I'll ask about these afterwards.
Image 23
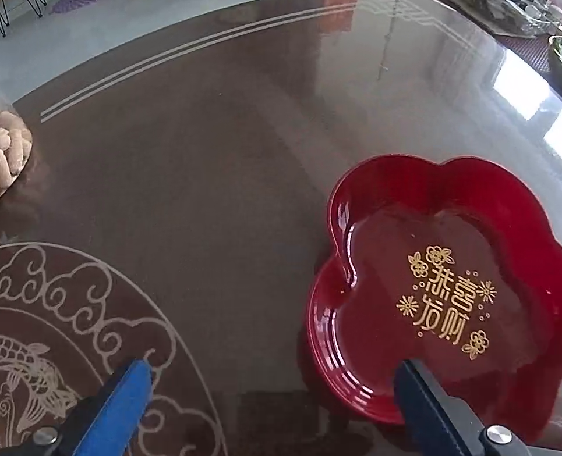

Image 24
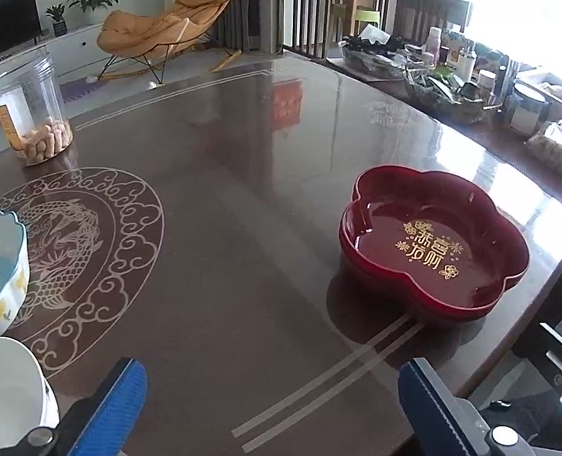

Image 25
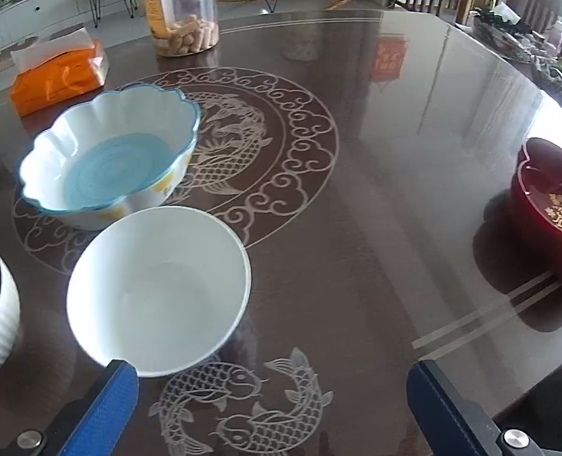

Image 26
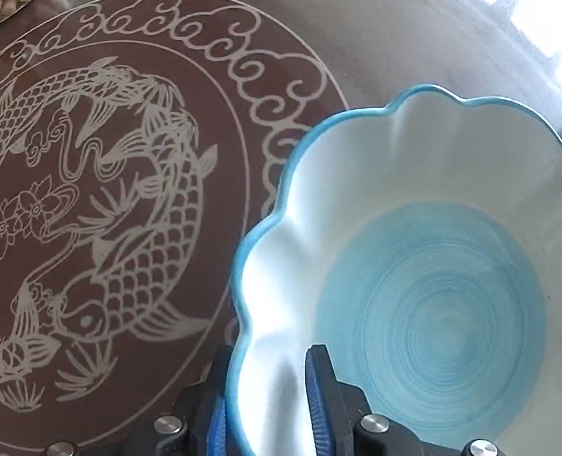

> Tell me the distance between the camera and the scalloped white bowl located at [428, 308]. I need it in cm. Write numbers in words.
thirteen centimetres
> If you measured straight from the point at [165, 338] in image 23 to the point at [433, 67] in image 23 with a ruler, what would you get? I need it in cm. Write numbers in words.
thirty-five centimetres
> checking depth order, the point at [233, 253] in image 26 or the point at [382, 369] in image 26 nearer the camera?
the point at [382, 369] in image 26
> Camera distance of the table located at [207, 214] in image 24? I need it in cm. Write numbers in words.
thirty-eight centimetres
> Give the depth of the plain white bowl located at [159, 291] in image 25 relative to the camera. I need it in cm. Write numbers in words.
twenty-three centimetres
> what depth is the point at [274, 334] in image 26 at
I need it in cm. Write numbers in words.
ten centimetres
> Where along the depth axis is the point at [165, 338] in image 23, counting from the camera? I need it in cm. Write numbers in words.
nineteen centimetres
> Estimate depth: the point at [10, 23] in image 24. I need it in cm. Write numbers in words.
one hundred seventy-seven centimetres
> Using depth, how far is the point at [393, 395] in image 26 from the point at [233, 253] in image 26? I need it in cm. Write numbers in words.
nine centimetres
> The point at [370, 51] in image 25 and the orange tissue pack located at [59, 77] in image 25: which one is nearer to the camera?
the orange tissue pack located at [59, 77] in image 25
